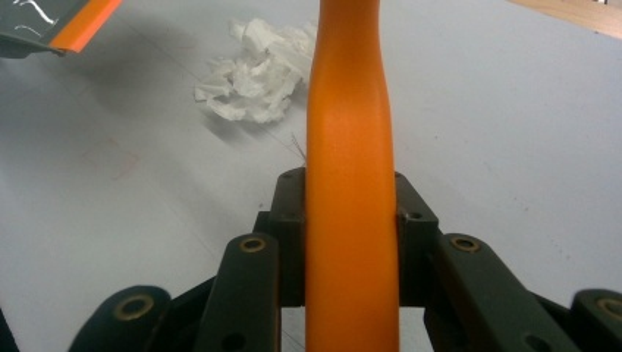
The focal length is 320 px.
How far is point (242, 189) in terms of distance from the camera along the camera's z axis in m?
0.228

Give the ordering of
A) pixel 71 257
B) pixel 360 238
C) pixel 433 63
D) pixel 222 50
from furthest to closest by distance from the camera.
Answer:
pixel 222 50 → pixel 433 63 → pixel 71 257 → pixel 360 238

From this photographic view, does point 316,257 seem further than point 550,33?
No

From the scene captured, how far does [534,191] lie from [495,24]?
19.9 cm

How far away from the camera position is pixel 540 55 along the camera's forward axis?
0.957ft

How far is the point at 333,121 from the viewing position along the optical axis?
8.7 centimetres

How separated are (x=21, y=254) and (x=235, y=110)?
171 mm

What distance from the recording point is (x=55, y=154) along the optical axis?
252mm

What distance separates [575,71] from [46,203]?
43.9 centimetres

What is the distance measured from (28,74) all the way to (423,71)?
378 mm

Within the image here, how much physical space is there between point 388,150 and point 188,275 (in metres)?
0.161

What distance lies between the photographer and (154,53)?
1.049ft

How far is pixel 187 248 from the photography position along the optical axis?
205mm

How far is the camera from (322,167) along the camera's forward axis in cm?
8.3

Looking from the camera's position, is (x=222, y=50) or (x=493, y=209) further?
(x=222, y=50)

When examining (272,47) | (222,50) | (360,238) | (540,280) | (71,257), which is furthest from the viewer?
(222,50)

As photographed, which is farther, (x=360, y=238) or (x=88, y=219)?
(x=88, y=219)

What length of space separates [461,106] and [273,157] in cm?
15.9

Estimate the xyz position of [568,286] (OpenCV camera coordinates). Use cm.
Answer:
(14.6, 6.3, 17.9)

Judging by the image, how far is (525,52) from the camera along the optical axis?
29.5 cm

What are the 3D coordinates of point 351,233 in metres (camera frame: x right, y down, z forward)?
(0.010, 0.014, 0.077)

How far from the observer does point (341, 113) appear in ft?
0.286

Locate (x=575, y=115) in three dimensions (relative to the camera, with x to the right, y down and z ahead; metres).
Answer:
(0.208, -0.048, 0.248)
